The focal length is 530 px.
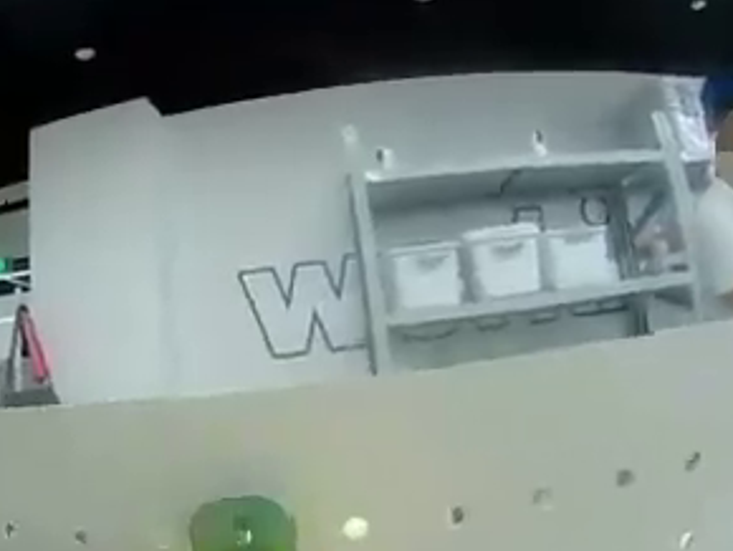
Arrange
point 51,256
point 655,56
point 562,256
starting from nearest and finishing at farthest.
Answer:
1. point 562,256
2. point 51,256
3. point 655,56

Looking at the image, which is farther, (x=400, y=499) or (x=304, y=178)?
(x=304, y=178)

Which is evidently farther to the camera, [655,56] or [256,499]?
[655,56]

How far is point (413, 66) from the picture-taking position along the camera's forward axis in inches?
113.81

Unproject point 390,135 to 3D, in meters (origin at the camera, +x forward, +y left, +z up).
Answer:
(2.808, -0.148, 0.746)

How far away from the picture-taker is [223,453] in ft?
0.415

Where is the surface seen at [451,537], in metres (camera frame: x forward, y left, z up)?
(0.126, -0.025, -0.066)

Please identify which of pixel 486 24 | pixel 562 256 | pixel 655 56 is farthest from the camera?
pixel 655 56

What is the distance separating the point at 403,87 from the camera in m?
2.876

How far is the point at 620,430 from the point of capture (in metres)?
0.132

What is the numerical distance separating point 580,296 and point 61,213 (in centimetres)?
255.0

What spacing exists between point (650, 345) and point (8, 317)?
379.6 centimetres

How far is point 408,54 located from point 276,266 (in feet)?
4.514

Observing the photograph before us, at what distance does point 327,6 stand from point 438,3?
1.824ft

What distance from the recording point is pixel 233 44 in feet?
8.072

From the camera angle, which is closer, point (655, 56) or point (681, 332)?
point (681, 332)

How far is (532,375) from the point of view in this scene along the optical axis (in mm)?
133

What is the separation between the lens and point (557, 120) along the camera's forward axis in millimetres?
2887

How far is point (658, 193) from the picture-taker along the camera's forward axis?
2.539 metres

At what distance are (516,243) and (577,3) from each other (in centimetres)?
149.3

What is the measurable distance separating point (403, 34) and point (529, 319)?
5.176 ft

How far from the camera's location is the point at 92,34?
212.3cm

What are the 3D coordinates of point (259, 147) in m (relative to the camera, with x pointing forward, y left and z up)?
(2.758, 0.551, 0.686)
